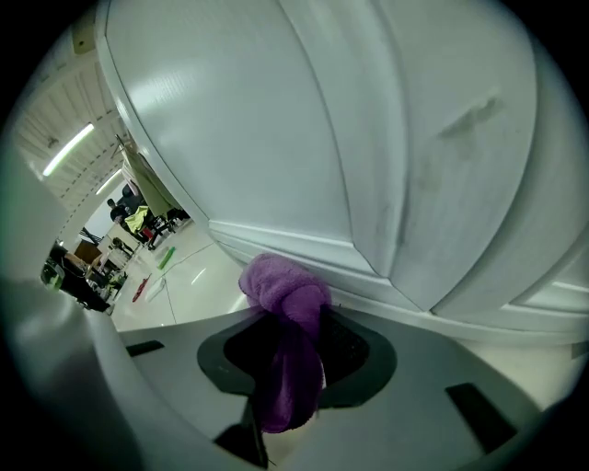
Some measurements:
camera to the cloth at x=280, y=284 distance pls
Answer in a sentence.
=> The depth is 98 mm.
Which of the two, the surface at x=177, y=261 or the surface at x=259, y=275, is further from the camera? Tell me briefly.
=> Probably the surface at x=177, y=261.
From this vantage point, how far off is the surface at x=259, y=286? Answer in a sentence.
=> The depth is 111 mm.
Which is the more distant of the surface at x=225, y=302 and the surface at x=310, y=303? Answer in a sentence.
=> The more distant is the surface at x=225, y=302.
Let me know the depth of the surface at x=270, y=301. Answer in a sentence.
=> The camera is 94 mm from the surface at x=270, y=301.
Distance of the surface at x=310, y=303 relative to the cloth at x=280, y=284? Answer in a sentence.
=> I'd say 26 mm.
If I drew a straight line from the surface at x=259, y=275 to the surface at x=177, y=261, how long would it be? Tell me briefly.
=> Straight line: 1100 mm.
